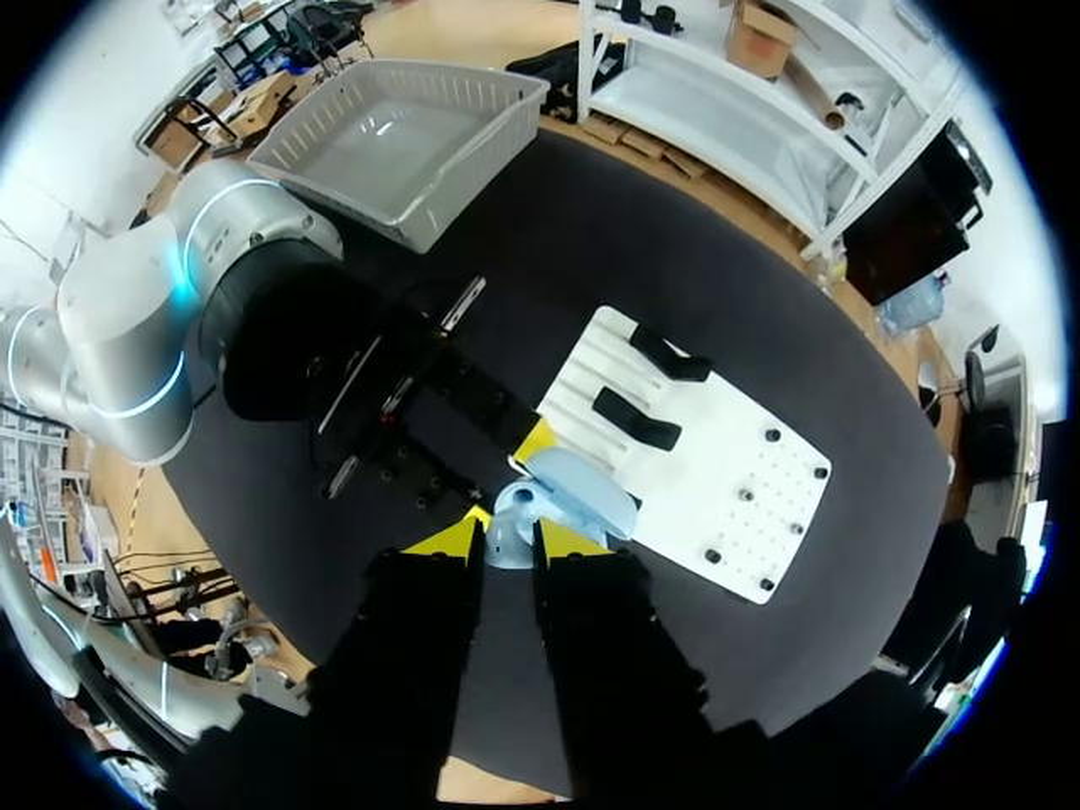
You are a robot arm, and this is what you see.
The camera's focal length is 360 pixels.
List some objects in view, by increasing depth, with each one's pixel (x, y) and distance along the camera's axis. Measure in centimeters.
black strap: [664, 436]; 24.5 cm
white plastic board: [736, 500]; 26.2 cm
black strap: [645, 341]; 26.7 cm
gray plastic basket: [400, 149]; 36.3 cm
white metal shelf: [709, 127]; 102.5 cm

